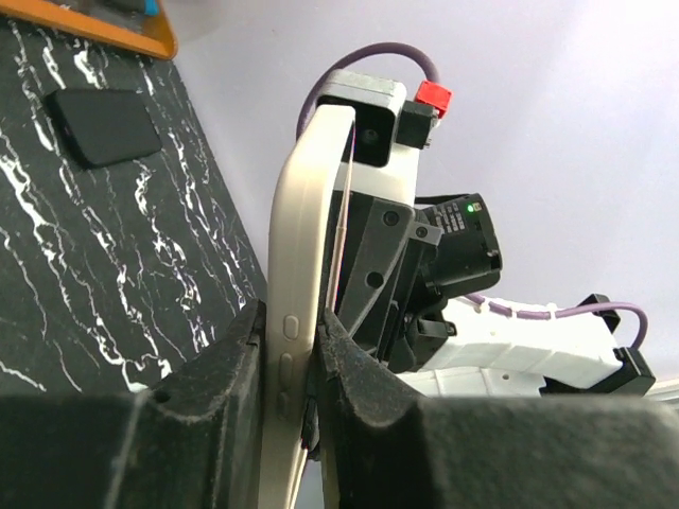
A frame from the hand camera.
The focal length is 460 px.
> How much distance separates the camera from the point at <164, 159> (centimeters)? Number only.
56.3
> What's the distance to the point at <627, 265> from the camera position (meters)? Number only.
0.730
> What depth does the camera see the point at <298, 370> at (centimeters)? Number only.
11.3
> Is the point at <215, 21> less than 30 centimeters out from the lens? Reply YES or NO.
NO
